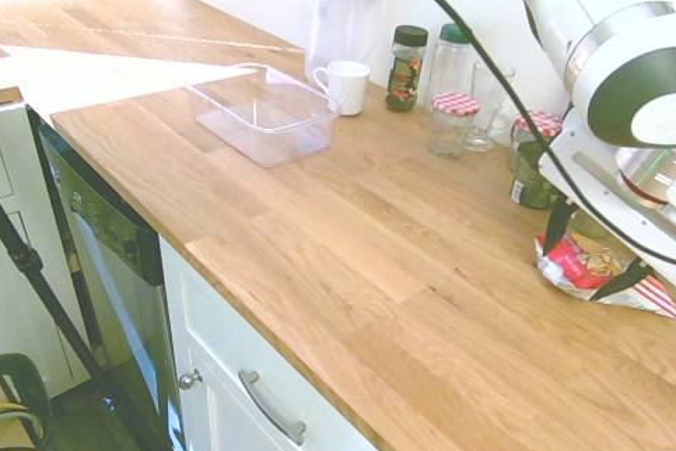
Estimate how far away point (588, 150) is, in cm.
52.9
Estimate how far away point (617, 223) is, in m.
0.535
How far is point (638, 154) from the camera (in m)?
0.466
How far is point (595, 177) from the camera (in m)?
0.534
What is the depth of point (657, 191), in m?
0.466
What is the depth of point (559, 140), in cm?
55.0
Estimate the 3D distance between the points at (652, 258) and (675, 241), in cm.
3.0
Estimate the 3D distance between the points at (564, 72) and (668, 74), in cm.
8.3
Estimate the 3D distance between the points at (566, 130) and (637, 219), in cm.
10.9
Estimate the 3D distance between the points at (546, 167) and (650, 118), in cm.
20.3
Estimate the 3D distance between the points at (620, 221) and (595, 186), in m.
0.042
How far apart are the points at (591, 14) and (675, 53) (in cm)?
7.2
